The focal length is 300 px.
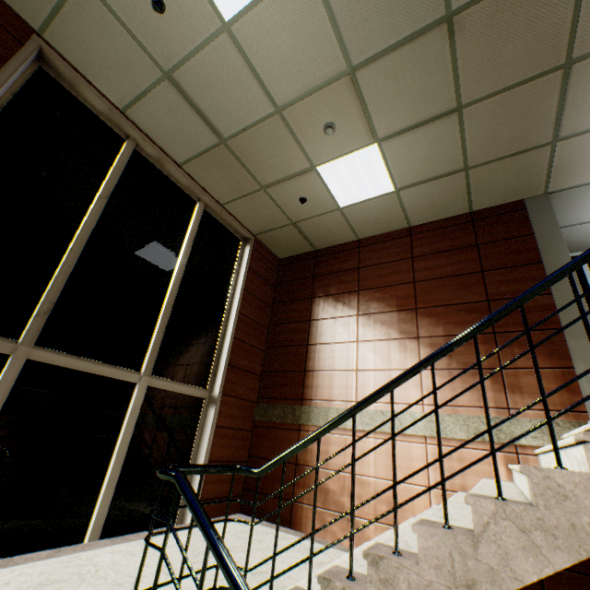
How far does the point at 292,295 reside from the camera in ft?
21.0

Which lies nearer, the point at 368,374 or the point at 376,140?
the point at 376,140

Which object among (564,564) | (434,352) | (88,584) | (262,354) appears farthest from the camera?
(262,354)

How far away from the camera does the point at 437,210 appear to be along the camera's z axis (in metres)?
5.14

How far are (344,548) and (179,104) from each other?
6265 mm

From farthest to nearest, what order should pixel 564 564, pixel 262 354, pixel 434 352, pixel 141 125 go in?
pixel 262 354 → pixel 141 125 → pixel 434 352 → pixel 564 564

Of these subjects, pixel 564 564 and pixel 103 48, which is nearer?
pixel 564 564

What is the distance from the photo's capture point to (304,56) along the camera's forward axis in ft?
10.8

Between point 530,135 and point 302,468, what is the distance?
225 inches

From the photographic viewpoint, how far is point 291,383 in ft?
18.0

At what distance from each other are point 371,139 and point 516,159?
6.77 feet

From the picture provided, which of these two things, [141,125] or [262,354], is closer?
[141,125]

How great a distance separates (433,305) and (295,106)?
355 centimetres

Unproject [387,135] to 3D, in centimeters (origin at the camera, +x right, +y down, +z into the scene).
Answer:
(127, -217, 403)

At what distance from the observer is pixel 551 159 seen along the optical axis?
13.4 feet

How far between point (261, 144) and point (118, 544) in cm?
522

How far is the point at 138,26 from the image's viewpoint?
10.5ft

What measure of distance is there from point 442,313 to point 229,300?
12.3 ft

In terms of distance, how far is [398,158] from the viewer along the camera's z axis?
4.30 meters

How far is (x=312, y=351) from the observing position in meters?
5.53

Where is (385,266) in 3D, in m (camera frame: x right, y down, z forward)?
(1.69, -0.52, 5.50)

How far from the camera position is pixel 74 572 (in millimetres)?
2486

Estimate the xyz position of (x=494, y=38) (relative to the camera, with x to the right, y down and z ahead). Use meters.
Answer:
(2.01, -2.59, 2.97)
